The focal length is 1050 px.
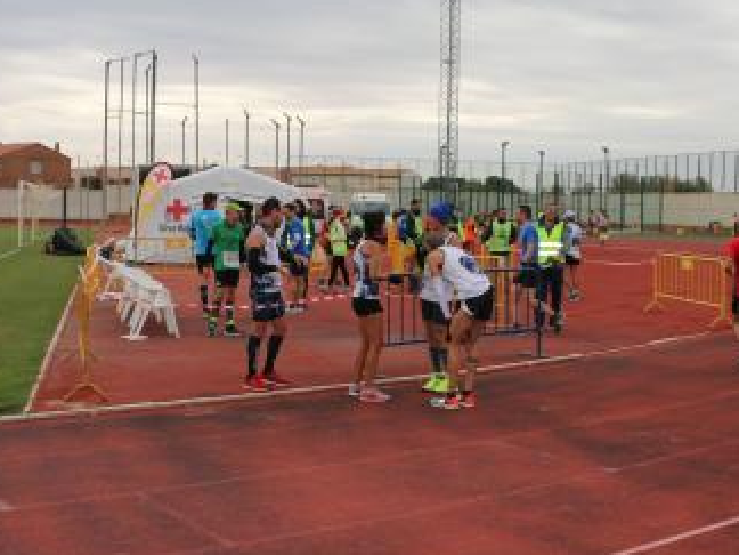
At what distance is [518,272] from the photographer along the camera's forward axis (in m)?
15.2

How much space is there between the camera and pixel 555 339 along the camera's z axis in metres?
15.7

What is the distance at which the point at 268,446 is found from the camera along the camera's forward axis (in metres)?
8.84

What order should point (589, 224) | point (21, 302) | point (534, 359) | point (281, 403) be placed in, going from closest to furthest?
point (281, 403)
point (534, 359)
point (21, 302)
point (589, 224)

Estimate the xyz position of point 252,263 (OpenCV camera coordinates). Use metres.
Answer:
(-1.23, -0.15, 11.20)

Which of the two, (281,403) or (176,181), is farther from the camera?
(176,181)

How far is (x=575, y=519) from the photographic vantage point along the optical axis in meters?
6.80

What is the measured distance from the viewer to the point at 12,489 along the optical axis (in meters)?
7.50

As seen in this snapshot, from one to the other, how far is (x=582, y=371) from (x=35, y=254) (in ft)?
93.6

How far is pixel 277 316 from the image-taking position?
11.2m

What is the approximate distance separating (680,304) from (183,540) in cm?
1616

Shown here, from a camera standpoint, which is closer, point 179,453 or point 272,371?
point 179,453

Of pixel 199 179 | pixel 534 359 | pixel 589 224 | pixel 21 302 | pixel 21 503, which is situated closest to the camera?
pixel 21 503

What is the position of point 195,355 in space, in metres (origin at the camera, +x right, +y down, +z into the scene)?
(-2.26, 1.01, 13.88)

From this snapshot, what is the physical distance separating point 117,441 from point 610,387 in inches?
217

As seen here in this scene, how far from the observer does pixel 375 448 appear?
8.76m

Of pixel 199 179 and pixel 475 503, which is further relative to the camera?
pixel 199 179

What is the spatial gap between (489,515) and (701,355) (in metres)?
8.23

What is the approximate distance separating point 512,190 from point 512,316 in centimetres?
4720

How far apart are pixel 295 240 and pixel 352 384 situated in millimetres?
8901

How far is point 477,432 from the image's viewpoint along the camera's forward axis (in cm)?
938

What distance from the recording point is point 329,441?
9.01 m

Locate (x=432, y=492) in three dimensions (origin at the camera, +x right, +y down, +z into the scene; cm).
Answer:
(45, 153, 746)
